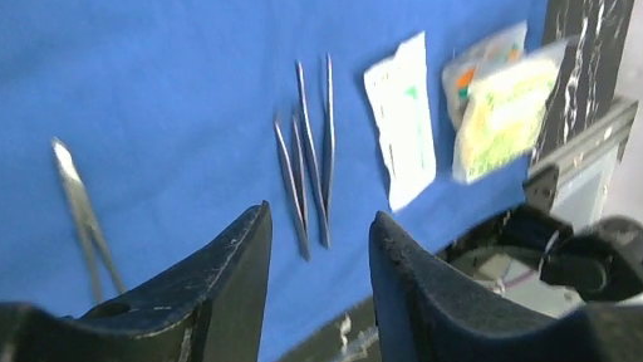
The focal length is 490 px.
forward gap from the jaw tips along the gripper's axis to the tweezers seen at (91, 238): 4 centimeters
the tweezers seen at (91, 238) left-right relation to gripper: Left
